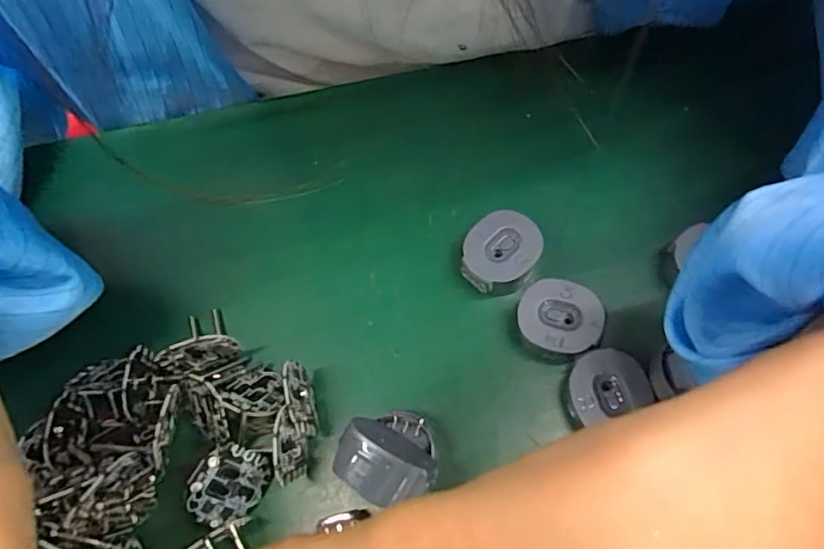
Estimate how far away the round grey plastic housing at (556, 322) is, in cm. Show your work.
Edge pixels: (516, 317), (606, 317)
Actual size ≈ 3.1 cm
Apparent size = 606 − 516 = 90 px
Focal length ≈ 550 px
Distance from the camera = focal length × actual size / apparent size = 550 × 3.1 / 90 = 18.9 cm
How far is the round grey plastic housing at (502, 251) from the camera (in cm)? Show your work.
Edge pixels: (501, 209), (501, 292)
Actual size ≈ 3.0 cm
Apparent size = 292 − 209 = 83 px
Distance from the camera = focal length × actual size / apparent size = 550 × 3.0 / 83 = 19.9 cm
